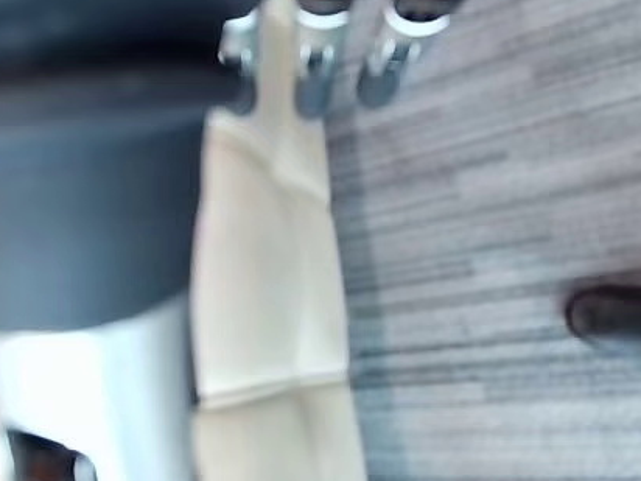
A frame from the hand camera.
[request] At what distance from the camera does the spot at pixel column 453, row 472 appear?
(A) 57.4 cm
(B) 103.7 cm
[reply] A
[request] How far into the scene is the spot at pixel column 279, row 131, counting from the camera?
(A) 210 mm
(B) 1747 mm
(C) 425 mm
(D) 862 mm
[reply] C
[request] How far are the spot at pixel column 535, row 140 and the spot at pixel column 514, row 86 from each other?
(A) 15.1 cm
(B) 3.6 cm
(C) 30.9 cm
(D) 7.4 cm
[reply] D
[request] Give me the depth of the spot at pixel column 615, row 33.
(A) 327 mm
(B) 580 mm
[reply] B
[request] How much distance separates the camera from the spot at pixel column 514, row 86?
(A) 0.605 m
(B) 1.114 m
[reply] A
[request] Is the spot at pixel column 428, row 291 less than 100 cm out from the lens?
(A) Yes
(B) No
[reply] A
